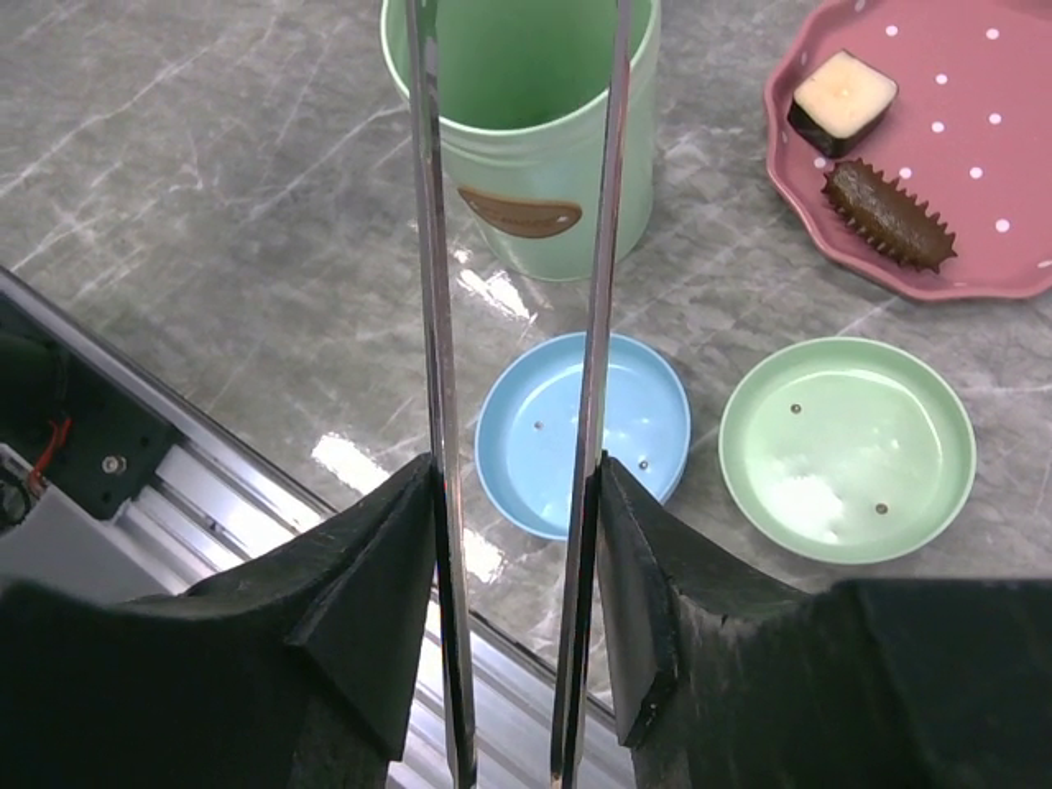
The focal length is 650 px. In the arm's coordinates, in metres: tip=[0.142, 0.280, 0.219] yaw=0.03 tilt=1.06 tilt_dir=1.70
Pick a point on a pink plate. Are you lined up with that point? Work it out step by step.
Pink plate: at (965, 130)
Going straight down, the gripper lands at: (599, 491)
Gap right in the image ≈ 0.203 m
Gap up in the image ≈ 0.193 m
Image right, in the arm's axes = (cos(yaw), sin(yaw)) = (cos(0.03), sin(0.03)) = (1.000, 0.030)
Image up, in the arm's axes = (-sin(yaw), cos(yaw)) = (-0.030, 1.000)
Move = gap right × image right + gap up × image up = 0.203 × (1.000, 0.030) + 0.193 × (-0.030, 1.000) = (0.197, 0.199) m
Target = tip + move = (0.142, 0.280) + (0.197, 0.199) = (0.339, 0.479) m
Length of the move = √(0.197² + 0.199²) = 0.280 m
Lined up (within 0.02 m)? 0.280 ≥ 0.02, so no
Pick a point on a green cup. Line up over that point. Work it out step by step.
Green cup: at (523, 64)
Going straight down, the gripper lands at: (599, 491)
Gap right in the image ≈ -0.029 m
Gap up in the image ≈ 0.212 m
Image right, in the arm's axes = (cos(yaw), sin(yaw)) = (cos(0.03), sin(0.03)) = (1.000, 0.030)
Image up, in the arm's axes = (-sin(yaw), cos(yaw)) = (-0.030, 1.000)
Move = gap right × image right + gap up × image up = -0.029 × (1.000, 0.030) + 0.212 × (-0.030, 1.000) = (-0.035, 0.211) m
Target = tip + move = (0.142, 0.280) + (-0.035, 0.211) = (0.107, 0.491) m
Length of the move = √((-0.035)² + 0.211²) = 0.214 m
Lined up before the move (within 0.02 m)? 0.214 ≥ 0.02, so no
